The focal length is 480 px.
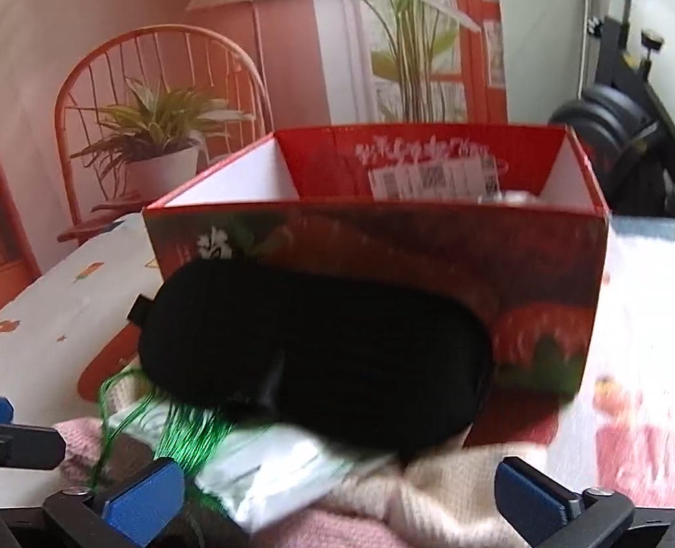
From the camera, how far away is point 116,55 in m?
0.824

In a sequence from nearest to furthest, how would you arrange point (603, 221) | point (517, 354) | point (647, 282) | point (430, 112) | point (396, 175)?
1. point (603, 221)
2. point (517, 354)
3. point (647, 282)
4. point (396, 175)
5. point (430, 112)

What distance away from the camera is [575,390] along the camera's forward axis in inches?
11.95

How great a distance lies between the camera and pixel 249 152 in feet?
1.646

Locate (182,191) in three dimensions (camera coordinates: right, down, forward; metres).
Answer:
(-0.131, -0.073, 0.403)

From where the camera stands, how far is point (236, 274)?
323 millimetres

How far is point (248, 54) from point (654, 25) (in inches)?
42.49

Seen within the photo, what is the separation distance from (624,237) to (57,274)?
0.768 meters

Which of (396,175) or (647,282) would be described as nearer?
(647,282)

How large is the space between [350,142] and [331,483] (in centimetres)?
38.6

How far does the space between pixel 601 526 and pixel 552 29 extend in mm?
1573

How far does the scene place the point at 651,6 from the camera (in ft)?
3.301

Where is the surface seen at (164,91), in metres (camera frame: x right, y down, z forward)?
(-0.336, -0.369, 0.883)

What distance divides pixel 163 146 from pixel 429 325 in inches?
32.42

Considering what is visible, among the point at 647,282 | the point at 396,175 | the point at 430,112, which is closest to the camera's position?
the point at 647,282

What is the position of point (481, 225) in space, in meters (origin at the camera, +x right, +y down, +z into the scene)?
(0.081, -0.029, 0.272)

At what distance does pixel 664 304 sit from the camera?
0.386 m

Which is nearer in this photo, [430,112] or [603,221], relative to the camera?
[603,221]

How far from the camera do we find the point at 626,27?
90.1 cm

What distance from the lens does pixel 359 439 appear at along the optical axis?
24.9cm

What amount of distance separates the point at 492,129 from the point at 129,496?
46.4 centimetres

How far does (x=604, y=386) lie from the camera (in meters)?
0.310
